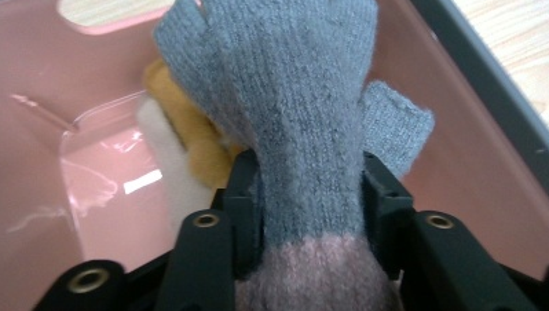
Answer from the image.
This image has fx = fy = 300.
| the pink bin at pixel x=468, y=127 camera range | 12 cm. |
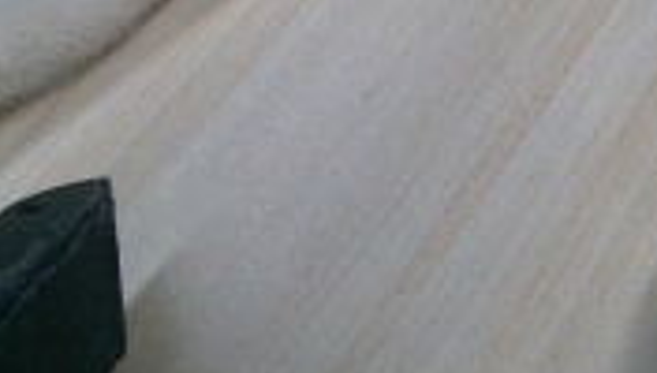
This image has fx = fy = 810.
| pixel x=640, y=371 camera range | 10 cm. |
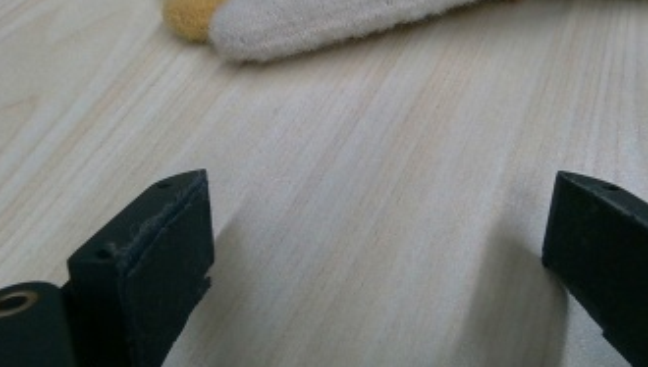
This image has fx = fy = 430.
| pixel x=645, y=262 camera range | 6 cm. |
